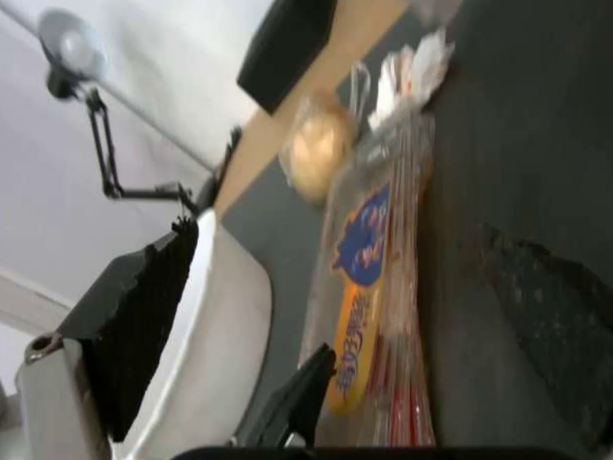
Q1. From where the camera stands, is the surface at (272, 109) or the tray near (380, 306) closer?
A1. Should be the tray near (380, 306).

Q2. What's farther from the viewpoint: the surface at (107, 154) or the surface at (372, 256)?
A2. The surface at (107, 154) is further.

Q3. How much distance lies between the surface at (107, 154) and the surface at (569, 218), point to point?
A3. About 98.9cm.

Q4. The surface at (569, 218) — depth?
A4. The depth is 17.0cm.

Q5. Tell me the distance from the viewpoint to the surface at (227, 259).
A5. Roughly 34.9cm.

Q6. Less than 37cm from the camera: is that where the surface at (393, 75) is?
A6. yes

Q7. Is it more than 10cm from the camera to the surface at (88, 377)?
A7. no

